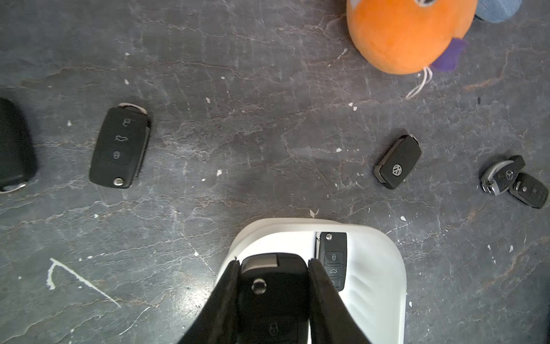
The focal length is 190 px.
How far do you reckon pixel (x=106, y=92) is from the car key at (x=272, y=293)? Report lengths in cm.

21.0

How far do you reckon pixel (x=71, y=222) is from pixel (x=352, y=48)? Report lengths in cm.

32.8

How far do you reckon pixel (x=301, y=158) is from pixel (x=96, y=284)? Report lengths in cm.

22.1

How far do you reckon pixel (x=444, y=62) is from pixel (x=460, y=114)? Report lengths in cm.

13.4

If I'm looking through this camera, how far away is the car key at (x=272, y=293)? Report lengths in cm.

7.9

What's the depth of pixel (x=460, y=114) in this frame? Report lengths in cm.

26.8

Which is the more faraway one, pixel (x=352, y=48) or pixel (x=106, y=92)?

pixel (x=352, y=48)

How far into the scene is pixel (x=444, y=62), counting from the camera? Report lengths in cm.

18.1

